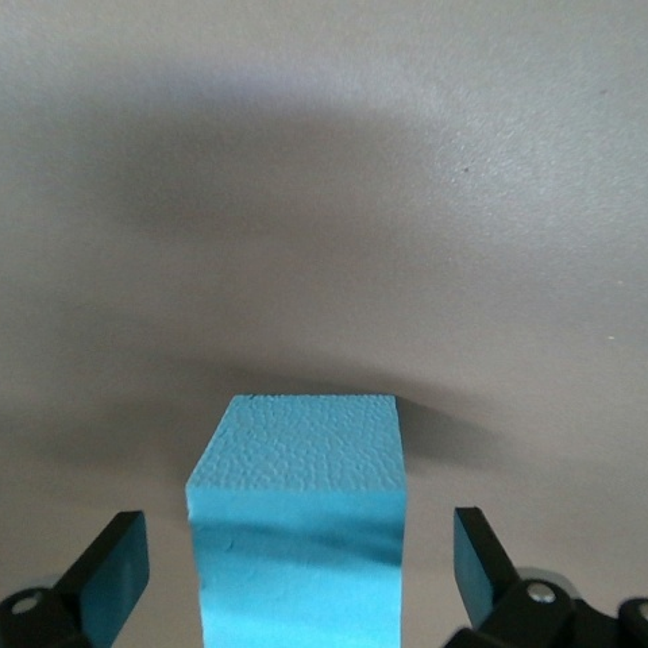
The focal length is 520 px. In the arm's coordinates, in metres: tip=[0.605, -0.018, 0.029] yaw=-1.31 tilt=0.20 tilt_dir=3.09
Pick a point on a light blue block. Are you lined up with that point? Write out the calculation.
Light blue block: pixel (301, 521)
Going straight down, the gripper lands at: (302, 516)
Gap right in the picture ≈ 0.002 m
Gap up in the picture ≈ 0.017 m
Picture right, in the arm's axes = (cos(yaw), sin(yaw)) = (cos(-1.31), sin(-1.31)) = (0.258, -0.966)
Picture up, in the arm's axes = (-sin(yaw), cos(yaw)) = (0.966, 0.258)
Move = gap right × picture right + gap up × picture up = 0.002 × (0.258, -0.966) + 0.017 × (0.966, 0.258) = (0.017, 0.002) m
New position = tip + move = (0.605, -0.018) + (0.017, 0.002) = (0.622, -0.016) m
Distance to move = √(0.017² + 0.002²) = 0.017 m
Lined up (within 0.02 m)? 0.017 < 0.02, so yes
